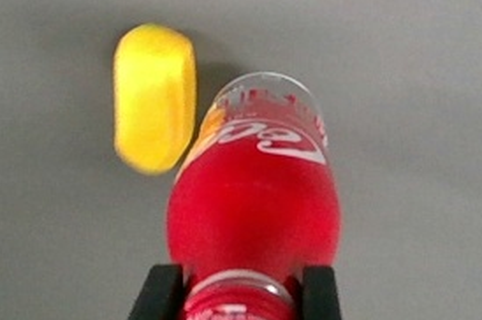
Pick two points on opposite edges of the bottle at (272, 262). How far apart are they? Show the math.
Real size ≈ 3.6 cm
Opposite edges: (178, 262), (327, 263)
Apparent size = √((327 − 178)² + (263 − 262)²) = 149 px
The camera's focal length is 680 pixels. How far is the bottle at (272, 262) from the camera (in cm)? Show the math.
Distance from the camera = focal length × real size ÷ apparent size = 680 × 3.6 ÷ 149 = 16.4 cm
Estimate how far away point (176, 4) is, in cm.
39.1
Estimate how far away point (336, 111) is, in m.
0.404
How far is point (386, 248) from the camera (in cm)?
42.5
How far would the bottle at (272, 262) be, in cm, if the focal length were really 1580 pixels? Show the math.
Distance from the camera = focal length × real size ÷ apparent size = 1580 × 3.6 ÷ 149 = 38.2 cm
